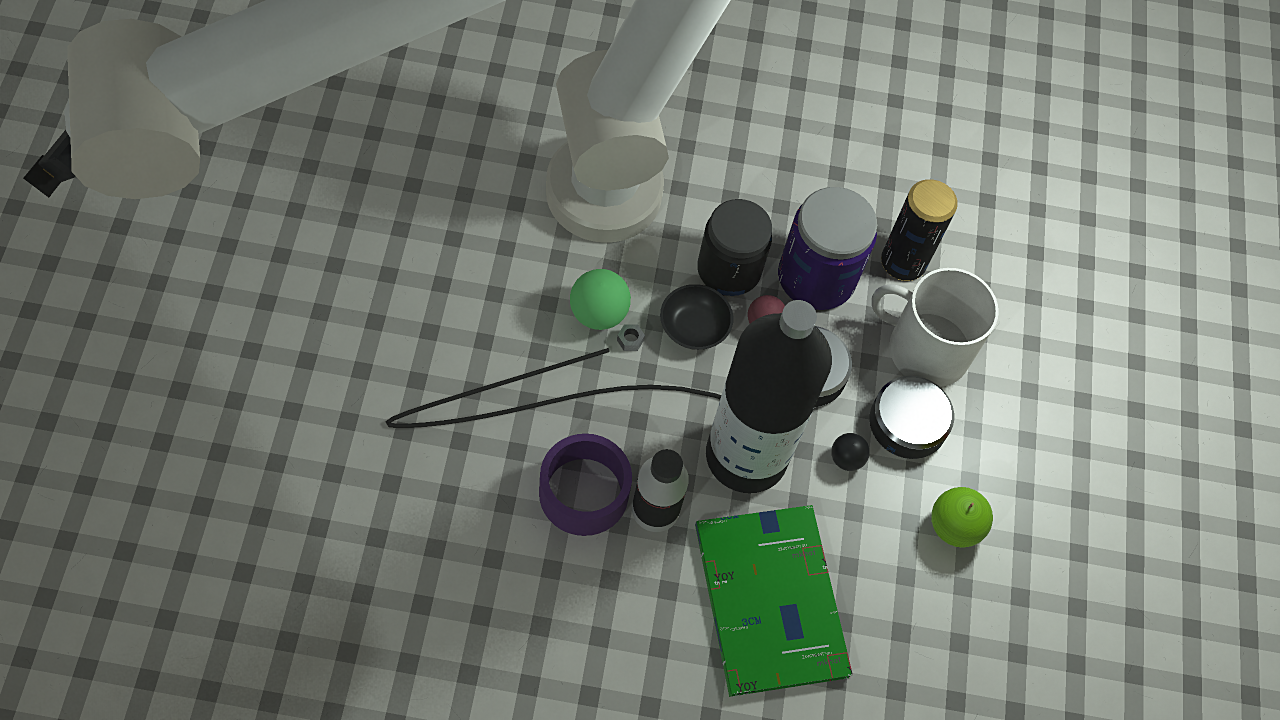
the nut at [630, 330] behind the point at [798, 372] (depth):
0.3 m
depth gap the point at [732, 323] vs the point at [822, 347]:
0.3 m
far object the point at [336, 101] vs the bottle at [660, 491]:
the point at [336, 101]
